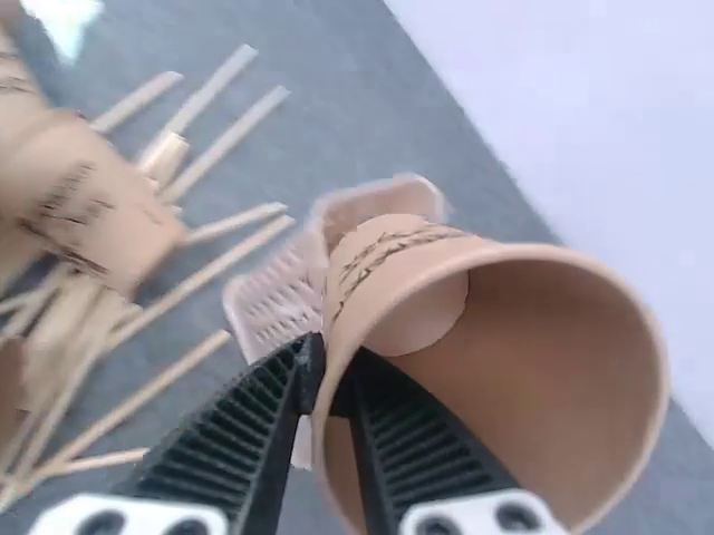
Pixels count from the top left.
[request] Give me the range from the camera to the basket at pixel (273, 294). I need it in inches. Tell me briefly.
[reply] The basket at pixel (273, 294) appears at a camera distance of 10.7 inches.
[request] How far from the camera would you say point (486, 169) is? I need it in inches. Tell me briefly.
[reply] The camera is separated from point (486, 169) by 20.6 inches.
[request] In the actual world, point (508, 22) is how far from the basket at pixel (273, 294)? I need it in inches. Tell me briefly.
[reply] The vector from point (508, 22) to the basket at pixel (273, 294) has a length of 13.6 inches.
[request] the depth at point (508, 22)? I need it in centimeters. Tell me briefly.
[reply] Point (508, 22) is at a depth of 45.3 centimeters.
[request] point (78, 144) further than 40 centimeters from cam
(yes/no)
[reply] No.
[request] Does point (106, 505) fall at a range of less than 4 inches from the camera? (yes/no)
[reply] Yes.
